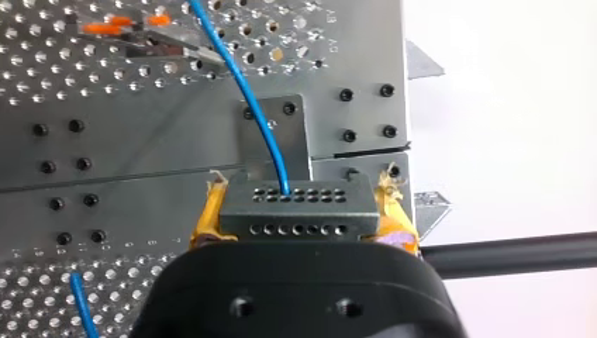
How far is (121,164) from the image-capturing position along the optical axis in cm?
34.2

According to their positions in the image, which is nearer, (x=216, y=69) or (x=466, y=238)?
(x=216, y=69)

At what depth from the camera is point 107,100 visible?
33.2 cm

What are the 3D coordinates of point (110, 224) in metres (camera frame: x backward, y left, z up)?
(-0.352, 0.155, -0.042)

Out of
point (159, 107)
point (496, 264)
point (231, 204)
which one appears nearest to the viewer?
point (231, 204)

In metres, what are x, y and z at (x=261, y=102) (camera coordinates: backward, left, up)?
(-0.318, 0.027, 0.054)

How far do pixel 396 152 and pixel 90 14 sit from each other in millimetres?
254

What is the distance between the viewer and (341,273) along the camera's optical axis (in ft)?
0.259

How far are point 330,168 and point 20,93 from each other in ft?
0.831

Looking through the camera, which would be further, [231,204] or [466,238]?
[466,238]

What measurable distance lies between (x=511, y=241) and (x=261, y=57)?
0.260 m

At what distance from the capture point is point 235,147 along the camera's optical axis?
1.089 feet

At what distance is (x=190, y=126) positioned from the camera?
331mm

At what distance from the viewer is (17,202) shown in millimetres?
355

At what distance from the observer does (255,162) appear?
1.085 ft

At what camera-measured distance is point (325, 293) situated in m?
0.075

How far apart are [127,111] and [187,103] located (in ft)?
0.162
